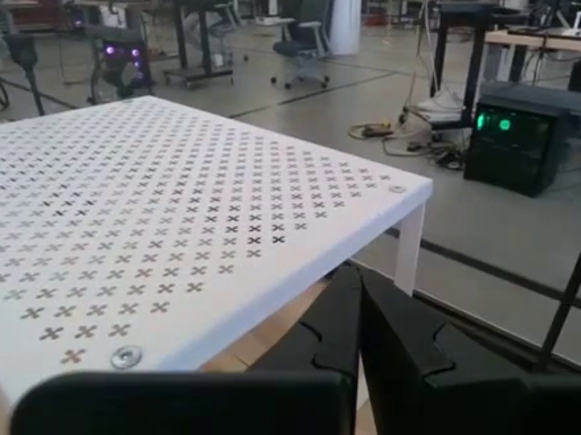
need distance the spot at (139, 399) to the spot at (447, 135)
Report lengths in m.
3.30
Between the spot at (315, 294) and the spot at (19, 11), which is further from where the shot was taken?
spot at (19, 11)
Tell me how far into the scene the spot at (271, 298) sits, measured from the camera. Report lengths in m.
0.18
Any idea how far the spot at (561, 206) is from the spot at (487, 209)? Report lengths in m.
0.42
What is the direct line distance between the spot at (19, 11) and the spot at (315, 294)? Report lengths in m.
4.66
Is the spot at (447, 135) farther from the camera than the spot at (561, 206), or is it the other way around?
spot at (447, 135)
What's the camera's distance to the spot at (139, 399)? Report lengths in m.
0.04
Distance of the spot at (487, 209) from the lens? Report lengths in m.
2.26
